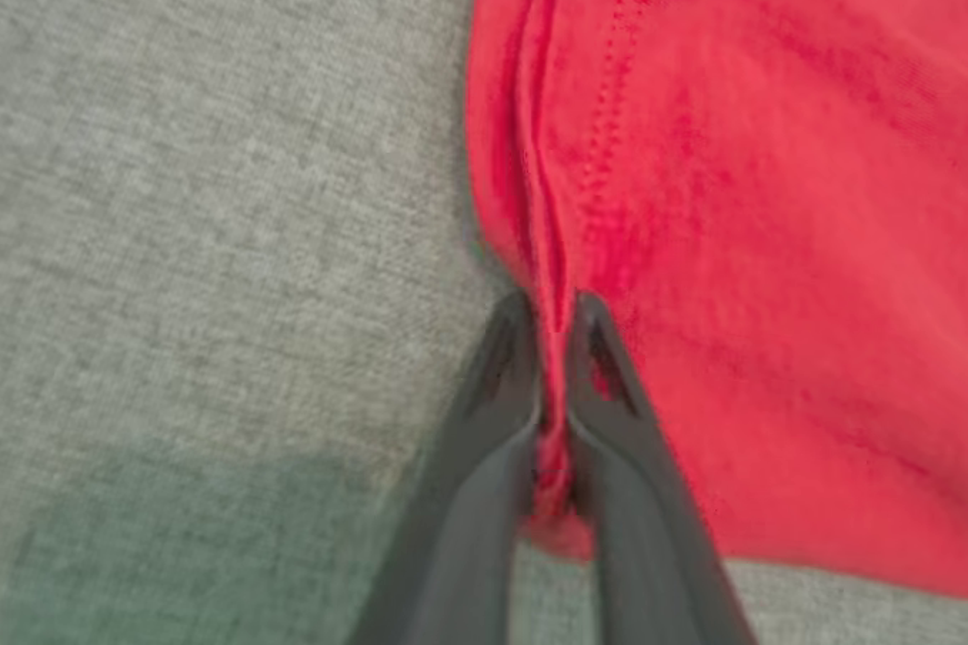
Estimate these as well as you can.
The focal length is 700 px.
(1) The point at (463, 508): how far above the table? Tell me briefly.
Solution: Its height is 2.6 centimetres.
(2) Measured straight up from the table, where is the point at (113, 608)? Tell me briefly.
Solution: It's 0.0 centimetres up.
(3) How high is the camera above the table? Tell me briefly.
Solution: It's 9.5 centimetres up.
